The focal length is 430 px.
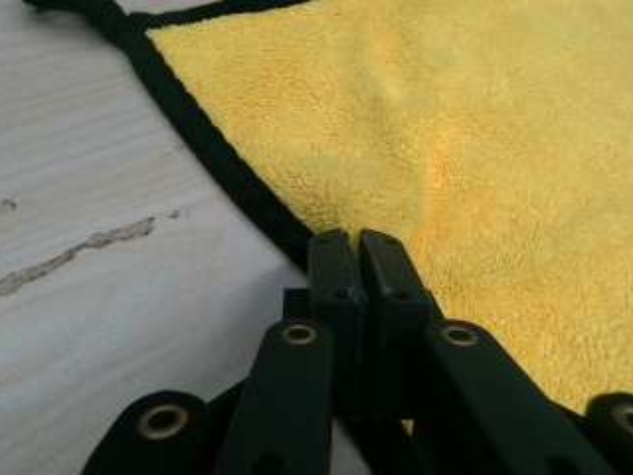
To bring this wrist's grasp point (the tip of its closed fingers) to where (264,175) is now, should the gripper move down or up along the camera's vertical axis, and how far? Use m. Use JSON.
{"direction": "up", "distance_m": 0.027}

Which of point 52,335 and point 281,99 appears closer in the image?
point 52,335

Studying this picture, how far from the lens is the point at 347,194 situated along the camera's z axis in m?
0.134

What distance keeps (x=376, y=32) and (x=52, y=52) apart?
0.409ft

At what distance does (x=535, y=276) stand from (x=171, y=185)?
0.112 meters

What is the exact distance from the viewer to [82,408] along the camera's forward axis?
0.305 ft

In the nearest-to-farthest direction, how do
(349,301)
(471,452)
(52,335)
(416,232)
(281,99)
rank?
(471,452), (349,301), (52,335), (416,232), (281,99)

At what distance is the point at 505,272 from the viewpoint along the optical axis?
127mm

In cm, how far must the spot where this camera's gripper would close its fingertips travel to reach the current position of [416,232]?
2.8

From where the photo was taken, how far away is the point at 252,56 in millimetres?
163

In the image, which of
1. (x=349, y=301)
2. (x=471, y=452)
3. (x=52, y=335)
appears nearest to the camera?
(x=471, y=452)

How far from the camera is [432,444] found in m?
0.072

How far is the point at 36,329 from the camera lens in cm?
10.0

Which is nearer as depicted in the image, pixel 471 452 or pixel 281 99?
pixel 471 452

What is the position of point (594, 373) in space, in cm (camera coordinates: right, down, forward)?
(7.4, 3.6, 11.4)

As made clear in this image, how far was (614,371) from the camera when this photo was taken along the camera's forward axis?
11.5cm

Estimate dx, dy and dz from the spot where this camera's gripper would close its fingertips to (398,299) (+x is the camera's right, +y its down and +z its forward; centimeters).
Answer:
(0.5, 0.3, -3.9)

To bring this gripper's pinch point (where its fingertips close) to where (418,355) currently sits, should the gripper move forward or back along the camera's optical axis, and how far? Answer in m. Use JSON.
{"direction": "back", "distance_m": 0.039}

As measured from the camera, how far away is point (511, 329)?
118mm

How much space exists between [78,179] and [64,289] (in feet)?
0.116

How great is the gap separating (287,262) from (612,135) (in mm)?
140

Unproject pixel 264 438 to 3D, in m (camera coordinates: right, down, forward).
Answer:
(-0.006, 0.024, 0.051)

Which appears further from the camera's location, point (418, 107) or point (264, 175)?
point (418, 107)

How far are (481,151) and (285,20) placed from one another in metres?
0.096

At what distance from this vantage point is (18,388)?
0.093 meters

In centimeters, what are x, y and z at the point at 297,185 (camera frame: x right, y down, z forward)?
(-0.6, -1.6, 13.4)
